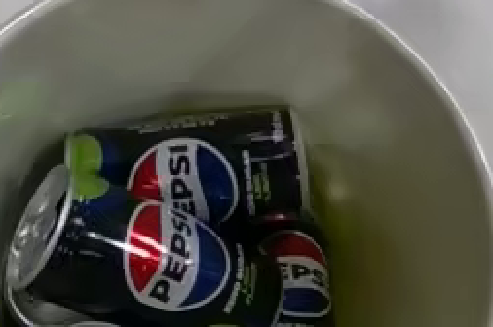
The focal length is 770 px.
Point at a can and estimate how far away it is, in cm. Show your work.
Position in the image: (92, 246)
Edges: (20, 222), (277, 307)
Size in pixels = √((277 − 20)² + (307 − 222)²) = 271 px
Real size ≈ 11.1 cm
Distance from the camera = focal length × real size ÷ size in pixels = 770 × 11.1 ÷ 271 = 31.5 cm
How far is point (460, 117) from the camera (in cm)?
29.2
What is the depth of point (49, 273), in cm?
28.6
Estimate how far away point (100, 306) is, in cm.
29.9
